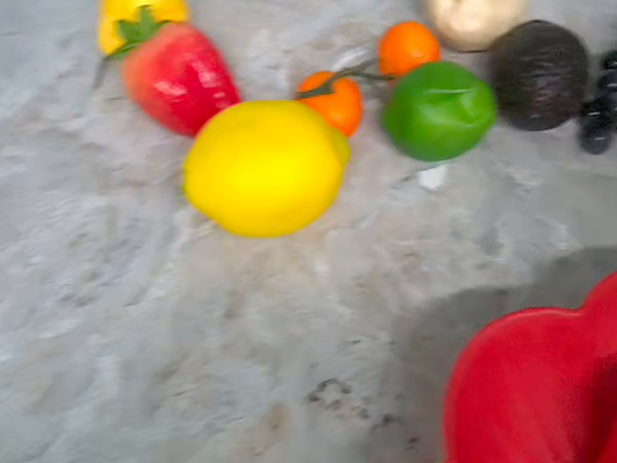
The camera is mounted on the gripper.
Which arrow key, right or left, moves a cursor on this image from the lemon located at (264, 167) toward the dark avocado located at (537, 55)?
right
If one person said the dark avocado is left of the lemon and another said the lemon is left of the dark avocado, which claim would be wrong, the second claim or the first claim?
the first claim
